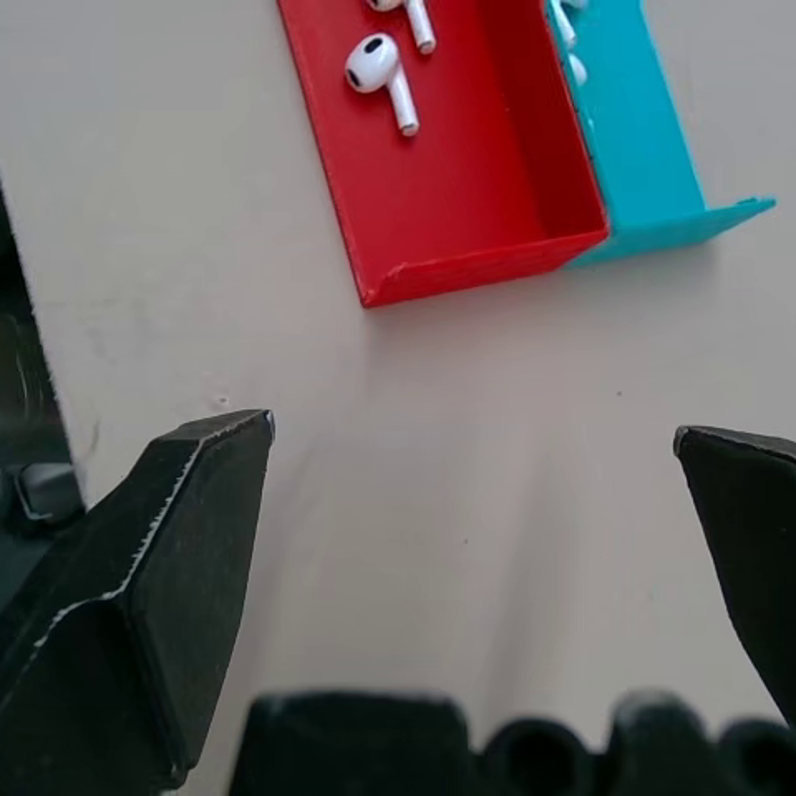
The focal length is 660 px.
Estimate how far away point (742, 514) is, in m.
0.085
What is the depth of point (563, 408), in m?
0.210
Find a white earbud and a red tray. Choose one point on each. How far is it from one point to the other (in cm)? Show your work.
White earbud: at (372, 67), depth ≈ 19.7 cm
Red tray: at (483, 199), depth ≈ 21.4 cm
Difference in the image plane ≈ 5.0 cm
Depth difference = 21.4 - 19.7 = 1.7 cm
Distance = √(difference in the image plane² + depth difference²) = √(5.0² + 1.7²) = 5.3 cm
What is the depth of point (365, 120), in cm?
20.5
